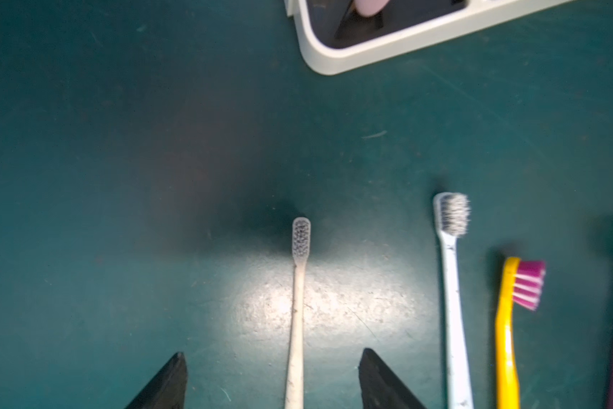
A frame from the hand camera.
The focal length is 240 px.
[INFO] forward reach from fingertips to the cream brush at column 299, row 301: 0.048 metres.
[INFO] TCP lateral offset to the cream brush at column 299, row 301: 0.017 metres right.
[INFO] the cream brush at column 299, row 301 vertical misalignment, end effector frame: 0.020 metres down.
